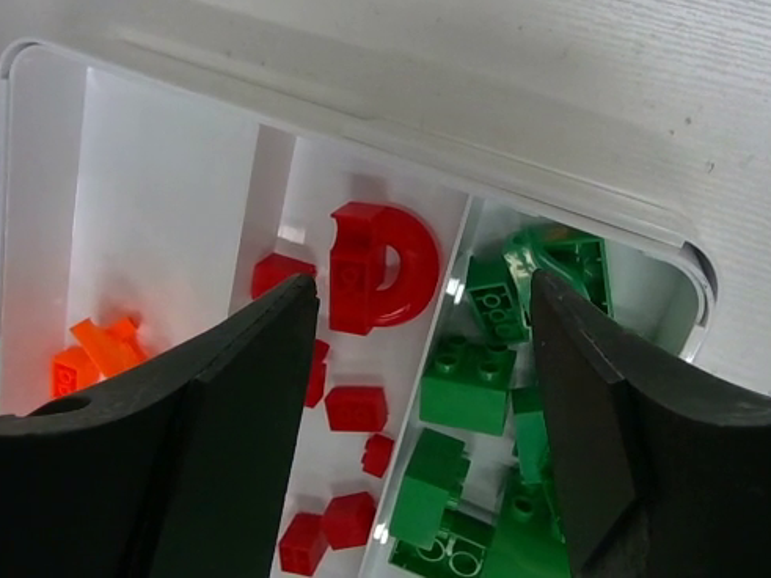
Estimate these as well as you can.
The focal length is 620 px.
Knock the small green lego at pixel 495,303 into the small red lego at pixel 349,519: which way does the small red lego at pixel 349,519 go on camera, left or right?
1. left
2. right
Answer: 1
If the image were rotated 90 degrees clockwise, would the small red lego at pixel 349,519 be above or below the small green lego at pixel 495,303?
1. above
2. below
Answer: 1
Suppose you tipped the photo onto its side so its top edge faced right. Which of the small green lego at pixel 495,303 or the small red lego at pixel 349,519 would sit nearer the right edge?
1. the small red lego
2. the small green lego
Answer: 2
